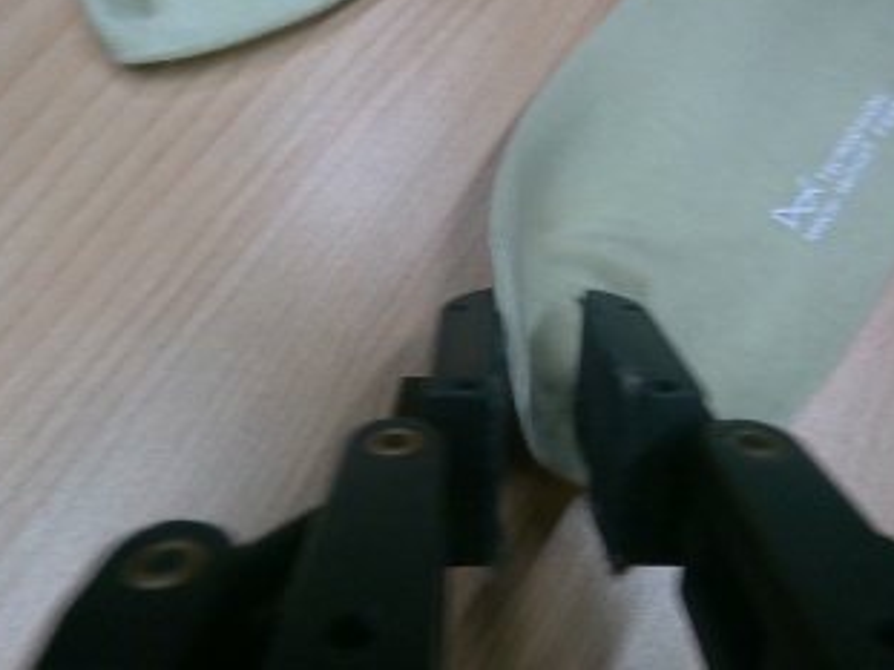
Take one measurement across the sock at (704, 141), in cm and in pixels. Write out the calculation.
Physical span ~ 7.7 cm
Edge pixels: (580, 49), (885, 274)
Span in the image = sqrt((885 - 580)**2 + (274 - 49)**2) = 379 px
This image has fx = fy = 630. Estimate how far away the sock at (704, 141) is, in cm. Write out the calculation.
Depth = focal length * physical span / span in the image = 630 * 7.7 / 379 = 12.8 cm
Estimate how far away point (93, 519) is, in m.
0.101
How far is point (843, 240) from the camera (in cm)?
12.6
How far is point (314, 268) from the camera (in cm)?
11.9
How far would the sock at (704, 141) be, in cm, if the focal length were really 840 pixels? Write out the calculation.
Depth = focal length * physical span / span in the image = 840 * 7.7 / 379 = 17.1 cm
